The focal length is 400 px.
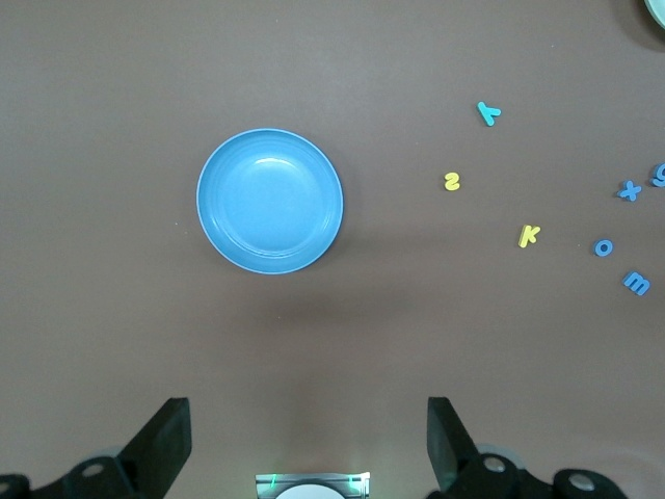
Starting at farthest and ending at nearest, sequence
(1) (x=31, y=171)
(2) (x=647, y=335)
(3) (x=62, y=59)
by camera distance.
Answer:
(2) (x=647, y=335) → (1) (x=31, y=171) → (3) (x=62, y=59)

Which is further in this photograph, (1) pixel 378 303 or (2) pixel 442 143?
(1) pixel 378 303

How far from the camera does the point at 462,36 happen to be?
51.8 cm

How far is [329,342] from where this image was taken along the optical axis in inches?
24.48

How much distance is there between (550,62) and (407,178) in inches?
9.33

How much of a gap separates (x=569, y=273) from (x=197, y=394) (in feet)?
1.988

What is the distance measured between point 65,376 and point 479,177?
2.302 feet

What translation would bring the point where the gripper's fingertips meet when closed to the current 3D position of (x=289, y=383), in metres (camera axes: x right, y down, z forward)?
(-0.063, 0.142, 0.474)

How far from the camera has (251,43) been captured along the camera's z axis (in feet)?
1.700

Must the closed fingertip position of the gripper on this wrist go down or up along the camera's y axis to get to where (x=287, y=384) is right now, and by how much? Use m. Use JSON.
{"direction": "down", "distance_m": 0.144}

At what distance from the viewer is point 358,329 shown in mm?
616

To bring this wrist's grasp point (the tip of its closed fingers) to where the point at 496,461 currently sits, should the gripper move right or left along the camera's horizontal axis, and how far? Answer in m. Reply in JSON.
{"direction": "right", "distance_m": 0.052}

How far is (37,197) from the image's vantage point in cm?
56.3

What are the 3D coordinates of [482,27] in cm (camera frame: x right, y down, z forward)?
(19.0, -29.3, 51.6)

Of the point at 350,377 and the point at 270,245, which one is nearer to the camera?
the point at 270,245

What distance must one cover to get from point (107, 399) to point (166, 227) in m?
0.309

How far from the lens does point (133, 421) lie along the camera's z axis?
0.655 m

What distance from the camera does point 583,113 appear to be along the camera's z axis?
0.543 metres

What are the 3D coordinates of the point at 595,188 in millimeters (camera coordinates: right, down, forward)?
(370, -93, 568)

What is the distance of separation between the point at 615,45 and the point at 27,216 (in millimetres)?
837

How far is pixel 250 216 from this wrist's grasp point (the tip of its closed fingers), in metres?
0.430

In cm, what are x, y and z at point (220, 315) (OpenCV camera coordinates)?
(-17.4, 9.3, 60.9)

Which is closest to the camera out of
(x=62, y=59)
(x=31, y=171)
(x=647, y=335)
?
(x=62, y=59)

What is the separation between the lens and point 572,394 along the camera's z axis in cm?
64.9

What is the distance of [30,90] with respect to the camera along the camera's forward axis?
1.736 ft

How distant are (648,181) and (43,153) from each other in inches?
33.39
